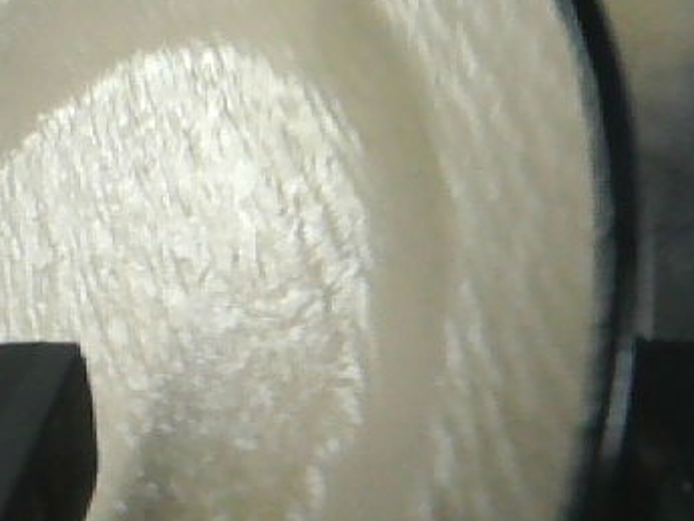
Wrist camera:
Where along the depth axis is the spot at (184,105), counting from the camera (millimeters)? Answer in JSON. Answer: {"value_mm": 183}
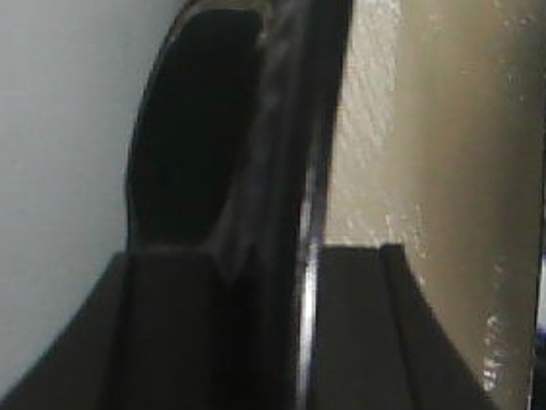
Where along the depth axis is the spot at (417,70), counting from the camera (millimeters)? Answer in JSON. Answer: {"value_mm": 210}
